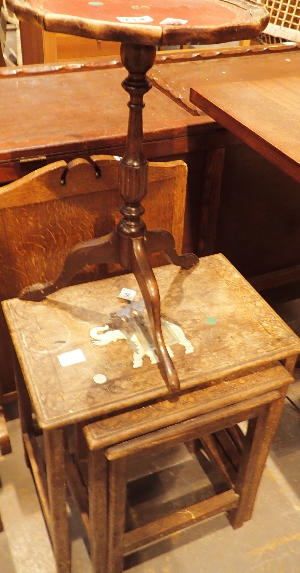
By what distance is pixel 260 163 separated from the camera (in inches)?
60.6

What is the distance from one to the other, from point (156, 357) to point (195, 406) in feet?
0.40

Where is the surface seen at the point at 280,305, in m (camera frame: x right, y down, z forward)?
(0.51, 0.07, 2.01)

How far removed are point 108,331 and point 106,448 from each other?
247 mm

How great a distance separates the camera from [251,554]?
1.26 metres

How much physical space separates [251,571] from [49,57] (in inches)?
89.5

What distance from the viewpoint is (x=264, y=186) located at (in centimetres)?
160

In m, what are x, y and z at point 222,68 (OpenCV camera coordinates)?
(0.24, -0.72, 1.70)

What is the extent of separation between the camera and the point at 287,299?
2.05 metres

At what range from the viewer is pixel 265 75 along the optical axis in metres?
1.63

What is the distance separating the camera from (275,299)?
2.05 meters

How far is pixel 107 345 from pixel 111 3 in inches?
24.9

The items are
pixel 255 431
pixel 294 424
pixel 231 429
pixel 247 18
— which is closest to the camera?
pixel 247 18

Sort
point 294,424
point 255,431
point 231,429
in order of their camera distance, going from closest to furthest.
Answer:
point 255,431 < point 231,429 < point 294,424

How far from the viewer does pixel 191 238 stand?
1.62 m

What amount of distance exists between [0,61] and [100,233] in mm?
2176

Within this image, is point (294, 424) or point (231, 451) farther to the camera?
point (294, 424)

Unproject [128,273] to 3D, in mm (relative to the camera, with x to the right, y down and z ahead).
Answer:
(-58, -37, 1411)

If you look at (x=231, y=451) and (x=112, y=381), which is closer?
(x=112, y=381)

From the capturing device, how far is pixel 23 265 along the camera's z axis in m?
1.27

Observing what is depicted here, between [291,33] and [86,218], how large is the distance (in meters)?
1.36

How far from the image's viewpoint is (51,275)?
1.33m
